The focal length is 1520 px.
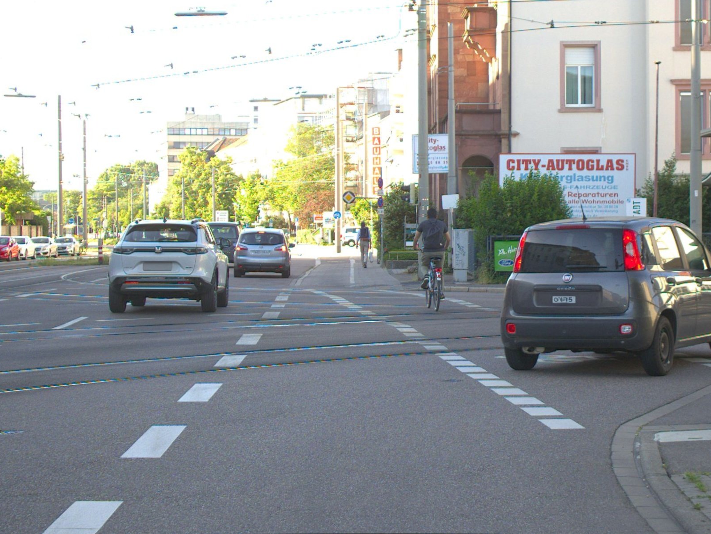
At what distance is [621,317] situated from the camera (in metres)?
13.9

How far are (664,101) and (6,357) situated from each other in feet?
135

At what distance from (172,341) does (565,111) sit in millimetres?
37811

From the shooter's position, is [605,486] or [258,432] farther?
[258,432]

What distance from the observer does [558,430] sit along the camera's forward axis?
35.6 ft

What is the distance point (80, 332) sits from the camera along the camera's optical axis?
2186 centimetres

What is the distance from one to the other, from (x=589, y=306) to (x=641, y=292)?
0.49 meters

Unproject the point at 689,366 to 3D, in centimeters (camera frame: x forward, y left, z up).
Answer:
(1575, -345, -102)

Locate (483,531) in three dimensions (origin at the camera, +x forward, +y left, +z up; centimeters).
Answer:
(744, -62, -128)

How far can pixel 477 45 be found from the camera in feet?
199

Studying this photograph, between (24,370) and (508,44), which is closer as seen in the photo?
(24,370)

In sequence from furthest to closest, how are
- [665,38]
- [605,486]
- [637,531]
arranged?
[665,38] > [605,486] > [637,531]

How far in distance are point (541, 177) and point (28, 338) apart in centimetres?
2146

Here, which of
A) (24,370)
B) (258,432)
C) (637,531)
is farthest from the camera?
(24,370)

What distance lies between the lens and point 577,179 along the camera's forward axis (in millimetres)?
48188

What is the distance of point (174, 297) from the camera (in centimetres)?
2546

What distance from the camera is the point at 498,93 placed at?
60.8 m

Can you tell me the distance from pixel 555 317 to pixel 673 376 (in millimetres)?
1225

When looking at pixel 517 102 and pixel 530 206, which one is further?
pixel 517 102

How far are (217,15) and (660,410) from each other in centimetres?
3902

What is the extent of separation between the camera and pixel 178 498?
8.27 meters

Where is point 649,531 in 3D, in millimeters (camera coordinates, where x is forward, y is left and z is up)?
(7384, -1425, -1274)

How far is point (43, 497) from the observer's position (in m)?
8.31
